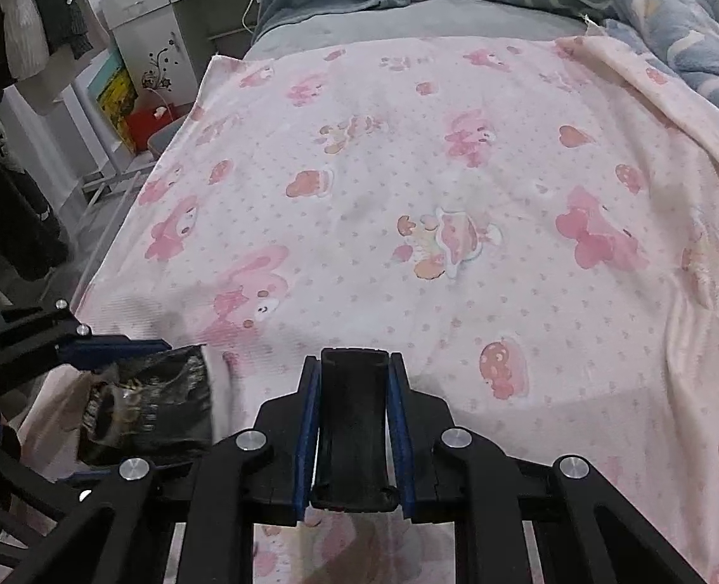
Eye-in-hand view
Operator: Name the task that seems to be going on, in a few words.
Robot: Handling dark objects with two grippers
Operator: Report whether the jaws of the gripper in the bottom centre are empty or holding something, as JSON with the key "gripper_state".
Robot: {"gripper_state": "holding something"}
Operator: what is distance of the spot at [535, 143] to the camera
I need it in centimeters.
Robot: approximately 24.9 centimeters
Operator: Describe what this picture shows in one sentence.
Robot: A black gripper holds a dark rectangular object above a bed covered with a pink cartoon-print sheet, with another gripper holding a dark item at the left and some furniture and hanging clothes in the background.
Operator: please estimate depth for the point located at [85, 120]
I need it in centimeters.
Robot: approximately 96.4 centimeters
